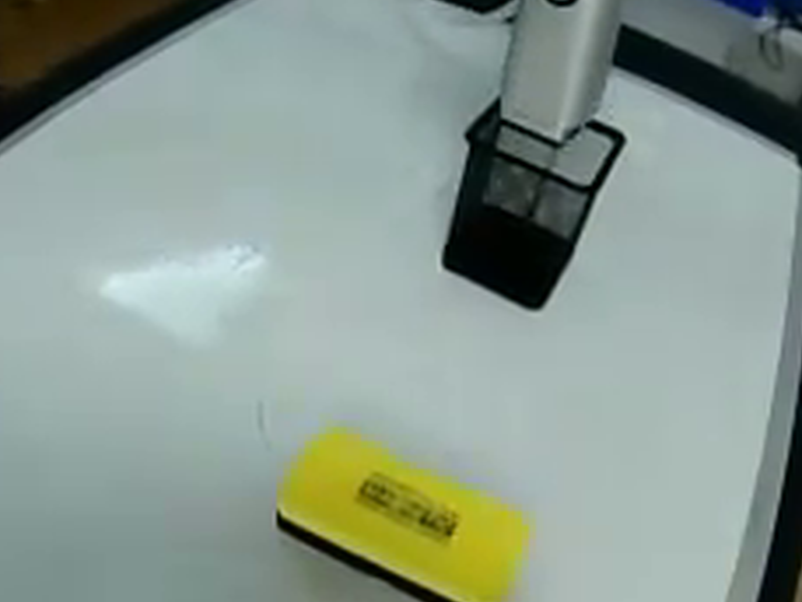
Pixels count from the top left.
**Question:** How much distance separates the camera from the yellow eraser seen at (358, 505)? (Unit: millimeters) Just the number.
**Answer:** 323

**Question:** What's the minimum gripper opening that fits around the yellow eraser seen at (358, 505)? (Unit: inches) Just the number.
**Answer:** 2.0

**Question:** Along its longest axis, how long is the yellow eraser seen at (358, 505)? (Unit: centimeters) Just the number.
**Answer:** 11.0

